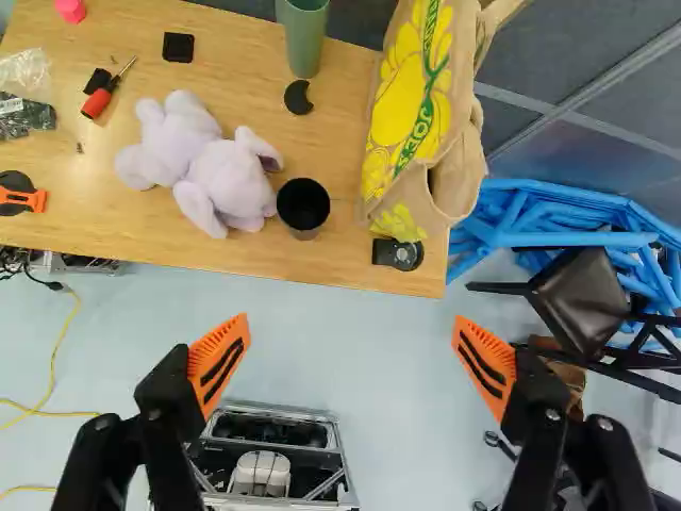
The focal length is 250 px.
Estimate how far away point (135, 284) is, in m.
1.110
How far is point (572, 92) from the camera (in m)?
0.719
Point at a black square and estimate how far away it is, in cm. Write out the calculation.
Position in the image: (178, 45)
Opposite edges: (163, 46), (192, 49)
Size in the image = √((192 − 163)² + (49 − 46)²) = 29 px
Physical size ≈ 6.3 cm
Depth = focal length × physical size / size in the image = 250 × 6.3 / 29 = 54.3 cm
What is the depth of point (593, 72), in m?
0.646
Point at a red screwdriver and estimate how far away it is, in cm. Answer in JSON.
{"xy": [100, 98], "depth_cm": 49.7}
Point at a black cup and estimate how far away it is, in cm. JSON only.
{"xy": [303, 202], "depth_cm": 52.7}
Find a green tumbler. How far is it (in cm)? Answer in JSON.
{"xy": [303, 18], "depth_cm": 44.7}
